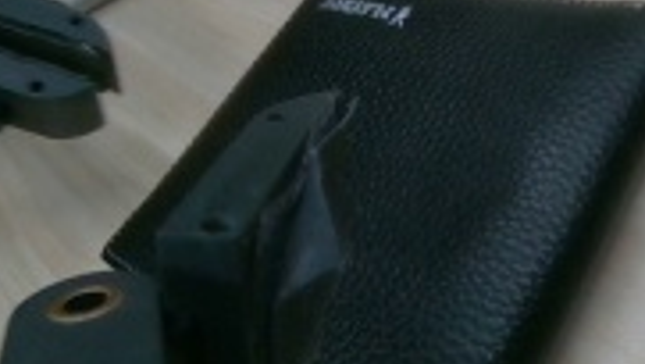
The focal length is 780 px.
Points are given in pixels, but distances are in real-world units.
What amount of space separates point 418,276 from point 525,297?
2.3 centimetres

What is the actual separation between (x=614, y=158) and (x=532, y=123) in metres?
0.019

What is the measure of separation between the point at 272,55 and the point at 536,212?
0.310 ft

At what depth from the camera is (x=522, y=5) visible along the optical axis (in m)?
0.167

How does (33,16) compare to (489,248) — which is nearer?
(489,248)

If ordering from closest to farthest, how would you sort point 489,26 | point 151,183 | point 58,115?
point 489,26, point 58,115, point 151,183

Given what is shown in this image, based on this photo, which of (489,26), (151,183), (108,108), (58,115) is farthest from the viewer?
(108,108)

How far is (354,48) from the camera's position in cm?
19.3

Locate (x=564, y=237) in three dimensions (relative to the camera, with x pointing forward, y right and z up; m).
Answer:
(0.137, 0.044, -0.010)

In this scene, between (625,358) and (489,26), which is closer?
(625,358)

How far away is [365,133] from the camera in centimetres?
17.6

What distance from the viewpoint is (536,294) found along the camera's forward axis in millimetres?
135

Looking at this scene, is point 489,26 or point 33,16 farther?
point 33,16

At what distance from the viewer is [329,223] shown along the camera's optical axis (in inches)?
3.58

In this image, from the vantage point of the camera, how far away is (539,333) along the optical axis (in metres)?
0.135

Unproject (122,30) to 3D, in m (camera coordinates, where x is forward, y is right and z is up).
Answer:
(0.281, -0.066, 0.052)

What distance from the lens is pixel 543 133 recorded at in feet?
0.486

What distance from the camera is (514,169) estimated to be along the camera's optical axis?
0.148 metres

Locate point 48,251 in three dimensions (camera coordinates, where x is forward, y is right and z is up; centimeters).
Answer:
(23.8, -7.3, -1.8)

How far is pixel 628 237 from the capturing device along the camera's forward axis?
0.472ft

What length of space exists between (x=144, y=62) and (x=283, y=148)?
18.9 cm

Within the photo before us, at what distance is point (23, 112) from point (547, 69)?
122 millimetres

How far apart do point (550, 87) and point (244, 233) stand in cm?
10.0
